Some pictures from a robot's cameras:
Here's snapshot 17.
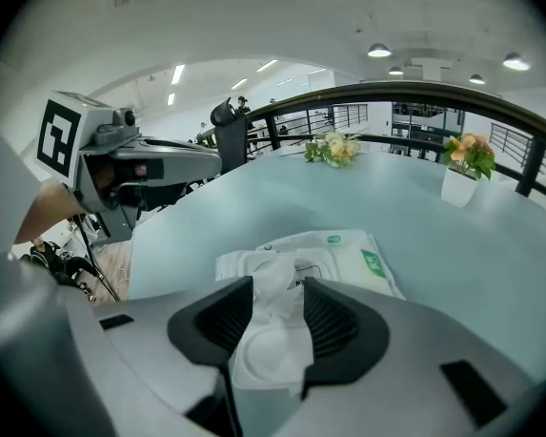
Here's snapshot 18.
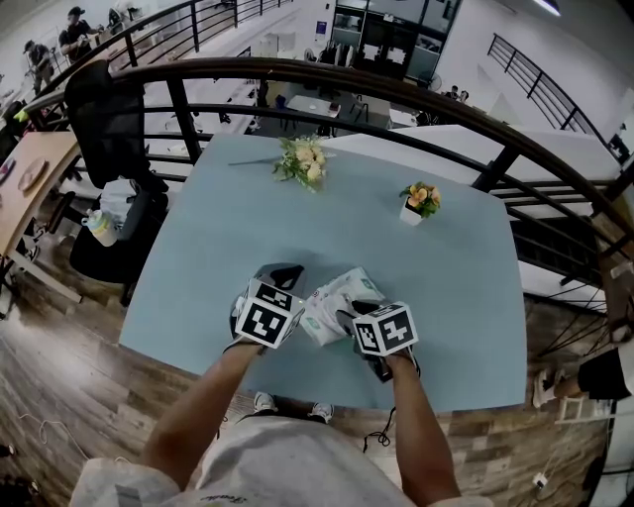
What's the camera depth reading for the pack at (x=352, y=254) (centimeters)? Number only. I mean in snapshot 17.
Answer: 13.5
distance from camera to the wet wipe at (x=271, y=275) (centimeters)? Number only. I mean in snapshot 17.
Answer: 12.6
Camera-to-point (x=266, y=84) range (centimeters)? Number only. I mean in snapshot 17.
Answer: 426.9
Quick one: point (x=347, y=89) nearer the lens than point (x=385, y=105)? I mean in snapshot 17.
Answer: Yes
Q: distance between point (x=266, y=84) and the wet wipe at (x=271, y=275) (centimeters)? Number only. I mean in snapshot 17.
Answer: 664.8
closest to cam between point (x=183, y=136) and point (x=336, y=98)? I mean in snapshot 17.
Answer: point (x=336, y=98)
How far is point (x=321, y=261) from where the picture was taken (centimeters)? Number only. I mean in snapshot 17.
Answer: 13.7
